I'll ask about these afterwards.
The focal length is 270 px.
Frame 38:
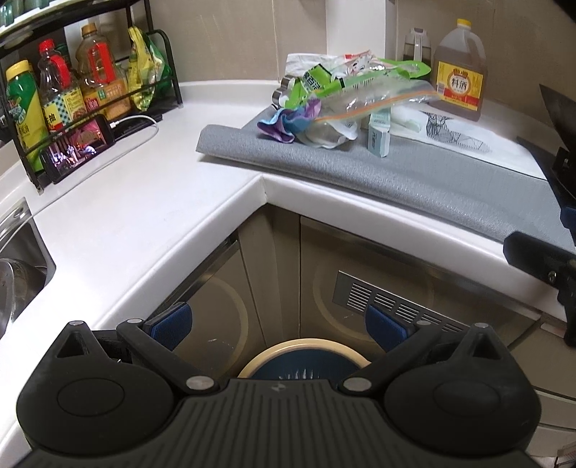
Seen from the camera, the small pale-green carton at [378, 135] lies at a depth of 30.5 cm.
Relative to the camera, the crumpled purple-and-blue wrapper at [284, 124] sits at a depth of 28.4 cm.
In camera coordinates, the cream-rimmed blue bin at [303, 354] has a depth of 49.5 cm.
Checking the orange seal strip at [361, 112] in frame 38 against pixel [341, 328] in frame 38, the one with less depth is the orange seal strip at [361, 112] in frame 38.
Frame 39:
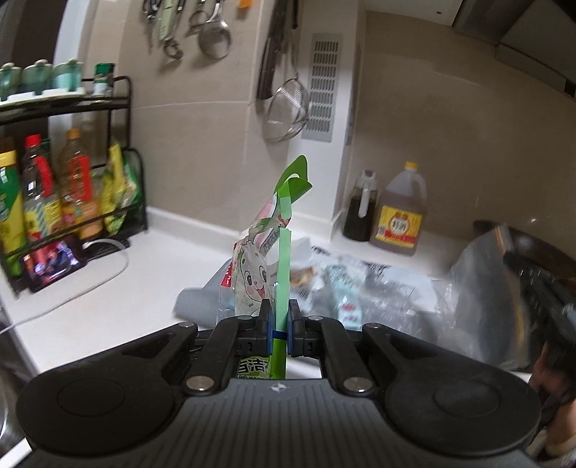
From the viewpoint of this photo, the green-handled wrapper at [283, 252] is 14.3 cm away.
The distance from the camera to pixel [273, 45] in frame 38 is 40.2 cm.
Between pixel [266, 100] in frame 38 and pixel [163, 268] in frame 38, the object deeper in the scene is pixel [266, 100] in frame 38.
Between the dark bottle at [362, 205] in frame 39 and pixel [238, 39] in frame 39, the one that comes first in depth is pixel [238, 39] in frame 39.
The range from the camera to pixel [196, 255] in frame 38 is 25.8 cm.
